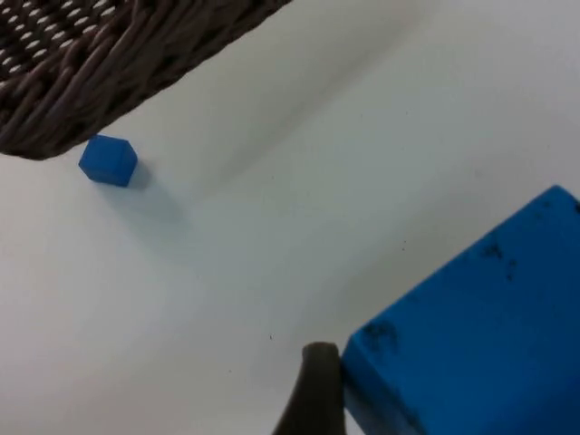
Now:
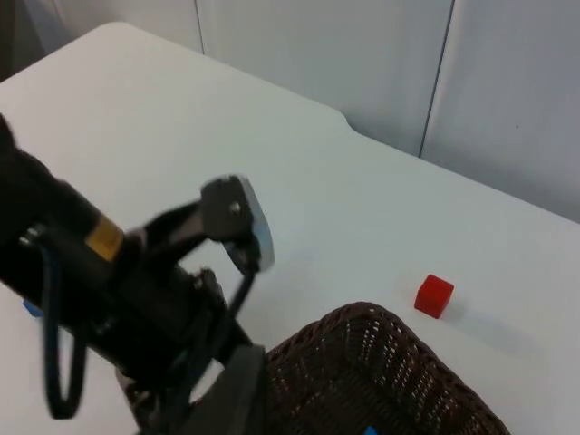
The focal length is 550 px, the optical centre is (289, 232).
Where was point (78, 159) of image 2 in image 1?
out of view
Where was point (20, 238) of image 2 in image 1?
moved
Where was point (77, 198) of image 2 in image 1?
moved
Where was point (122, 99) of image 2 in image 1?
out of view
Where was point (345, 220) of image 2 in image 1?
[540, 118]
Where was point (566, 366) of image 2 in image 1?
out of view
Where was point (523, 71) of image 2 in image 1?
out of view
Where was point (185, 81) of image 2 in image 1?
out of view
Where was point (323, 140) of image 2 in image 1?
out of view
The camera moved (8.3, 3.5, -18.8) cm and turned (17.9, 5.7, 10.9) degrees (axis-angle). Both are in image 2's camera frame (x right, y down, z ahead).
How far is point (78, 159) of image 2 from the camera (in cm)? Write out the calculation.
Same point in image 1: out of view, so can't triangulate
Depth by eye ~ 76.2 cm
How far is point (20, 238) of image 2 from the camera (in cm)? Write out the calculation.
Same point in image 1: it moved, so can't triangulate
Depth by eye ~ 25.6 cm
